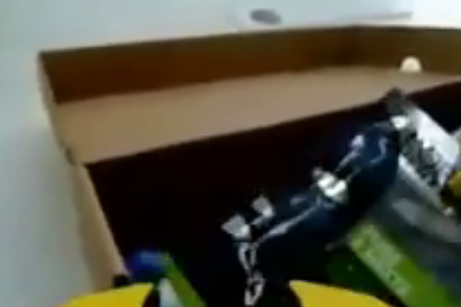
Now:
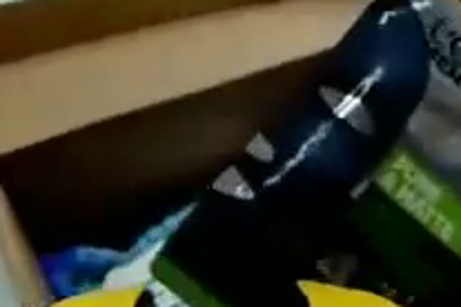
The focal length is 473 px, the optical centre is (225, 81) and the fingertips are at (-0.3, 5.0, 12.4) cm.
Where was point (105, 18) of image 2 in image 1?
[168, 68]
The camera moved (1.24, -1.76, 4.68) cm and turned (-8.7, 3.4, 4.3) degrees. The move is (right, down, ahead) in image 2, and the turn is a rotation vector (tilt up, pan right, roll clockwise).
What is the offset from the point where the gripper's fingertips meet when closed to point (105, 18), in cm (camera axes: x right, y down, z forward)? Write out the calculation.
In image 1: (168, 68)
Lens distortion: too large to triangulate
Estimated depth ≈ 31.6 cm
Right of the camera ≈ -8.2 cm
Down from the camera ≈ -4.3 cm
Offset = (right, down, depth) − fingertips = (-8.2, -4.3, 31.6) − (-0.3, 5.0, 12.4) = (-7.9, -9.3, 19.2) cm
Between the fingers? no
